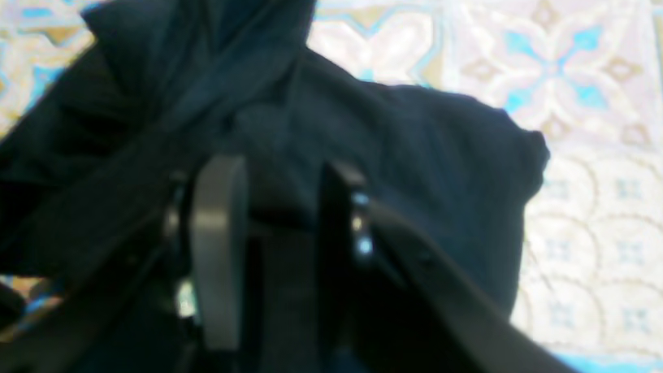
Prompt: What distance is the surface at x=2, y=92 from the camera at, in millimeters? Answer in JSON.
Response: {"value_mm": 240}

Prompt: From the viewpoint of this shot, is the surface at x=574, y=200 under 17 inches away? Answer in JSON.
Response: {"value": true}

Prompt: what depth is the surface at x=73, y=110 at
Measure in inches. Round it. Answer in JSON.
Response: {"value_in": 9}

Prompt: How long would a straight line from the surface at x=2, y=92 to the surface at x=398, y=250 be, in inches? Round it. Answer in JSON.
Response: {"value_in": 10}

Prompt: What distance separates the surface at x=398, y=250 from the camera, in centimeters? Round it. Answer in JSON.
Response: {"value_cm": 8}

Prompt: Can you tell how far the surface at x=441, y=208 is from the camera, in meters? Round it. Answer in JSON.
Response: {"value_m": 0.19}

